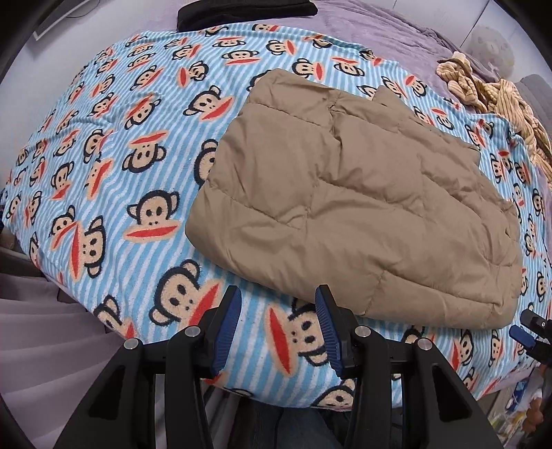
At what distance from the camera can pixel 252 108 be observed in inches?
7.99

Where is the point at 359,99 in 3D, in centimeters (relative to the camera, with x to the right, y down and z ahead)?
(11.3, -18.8, 23.3)

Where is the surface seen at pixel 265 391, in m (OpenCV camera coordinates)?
(-0.013, 0.164, 0.181)

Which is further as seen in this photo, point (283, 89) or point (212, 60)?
point (212, 60)

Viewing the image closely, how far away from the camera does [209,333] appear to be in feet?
0.247

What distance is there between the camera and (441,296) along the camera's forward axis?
0.562 ft

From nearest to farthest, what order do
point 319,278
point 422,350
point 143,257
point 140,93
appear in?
point 422,350 < point 319,278 < point 143,257 < point 140,93

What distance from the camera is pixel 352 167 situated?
0.637ft

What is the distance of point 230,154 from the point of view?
19.4cm

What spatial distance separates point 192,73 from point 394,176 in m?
0.397

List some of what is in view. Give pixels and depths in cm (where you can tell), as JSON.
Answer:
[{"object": "purple bedspread", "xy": [379, 31]}, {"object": "tan quilted puffer jacket", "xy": [351, 204], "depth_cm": 19.3}, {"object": "blue striped monkey-print blanket", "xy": [114, 165], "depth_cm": 24.2}, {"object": "black garment", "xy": [245, 13]}, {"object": "striped beige garment", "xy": [497, 96]}]

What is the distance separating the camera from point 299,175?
19.7 cm

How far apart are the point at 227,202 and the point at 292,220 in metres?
0.062

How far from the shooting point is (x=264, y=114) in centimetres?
20.2

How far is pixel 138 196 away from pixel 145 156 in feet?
0.210

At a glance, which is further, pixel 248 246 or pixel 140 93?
pixel 140 93

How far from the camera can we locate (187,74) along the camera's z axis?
29.5 centimetres

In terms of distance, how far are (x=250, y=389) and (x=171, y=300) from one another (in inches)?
4.96
